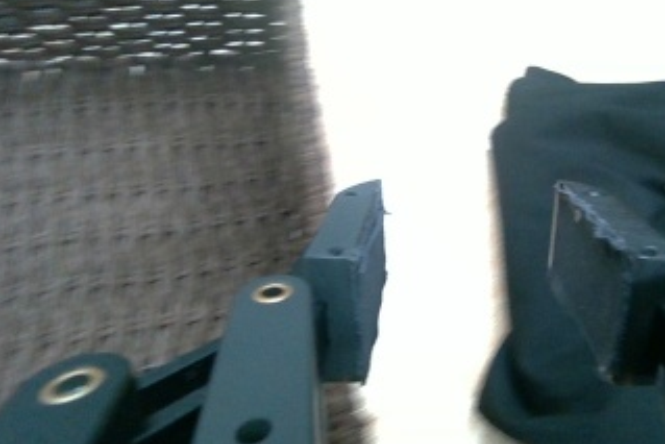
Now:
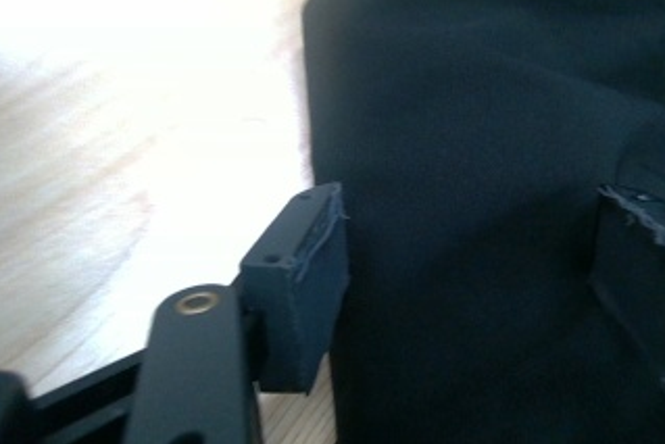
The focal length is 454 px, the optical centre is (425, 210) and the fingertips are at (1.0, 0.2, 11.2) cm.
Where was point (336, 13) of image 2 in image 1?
[510, 136]
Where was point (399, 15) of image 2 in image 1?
[541, 140]
